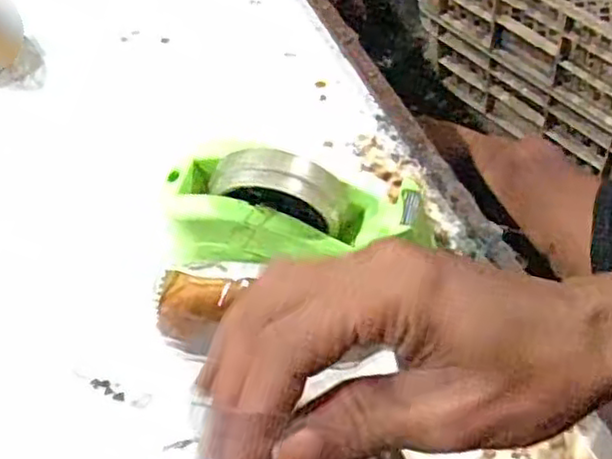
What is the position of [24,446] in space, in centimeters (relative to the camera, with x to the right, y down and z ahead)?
(-17.8, 13.6, 51.2)

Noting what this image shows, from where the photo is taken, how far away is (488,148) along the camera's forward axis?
0.626 meters

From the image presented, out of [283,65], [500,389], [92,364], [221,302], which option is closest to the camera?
[500,389]

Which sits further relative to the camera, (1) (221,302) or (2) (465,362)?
(1) (221,302)

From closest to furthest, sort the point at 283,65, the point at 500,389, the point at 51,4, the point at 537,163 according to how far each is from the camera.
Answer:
the point at 500,389 < the point at 537,163 < the point at 283,65 < the point at 51,4

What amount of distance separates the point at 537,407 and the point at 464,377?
25 millimetres

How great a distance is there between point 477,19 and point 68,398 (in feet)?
2.021

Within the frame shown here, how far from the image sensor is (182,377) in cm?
51.3

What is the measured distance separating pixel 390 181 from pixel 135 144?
24.0 cm

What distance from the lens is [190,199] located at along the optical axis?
1.563 ft

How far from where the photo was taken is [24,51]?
28.77 inches

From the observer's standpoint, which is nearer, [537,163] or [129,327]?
[129,327]

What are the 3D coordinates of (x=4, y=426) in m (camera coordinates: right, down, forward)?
(-0.196, 0.125, 0.523)

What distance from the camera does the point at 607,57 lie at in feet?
2.196

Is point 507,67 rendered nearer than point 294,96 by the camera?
No

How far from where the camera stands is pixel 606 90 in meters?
0.707

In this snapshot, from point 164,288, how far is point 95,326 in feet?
0.309

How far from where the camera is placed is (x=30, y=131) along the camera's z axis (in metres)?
0.684

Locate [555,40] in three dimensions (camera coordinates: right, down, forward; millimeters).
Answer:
(289, -218, 721)

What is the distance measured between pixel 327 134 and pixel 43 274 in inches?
9.96

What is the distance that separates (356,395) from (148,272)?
358 millimetres

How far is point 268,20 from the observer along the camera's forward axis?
714 millimetres

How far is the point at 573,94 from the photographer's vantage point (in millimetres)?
758
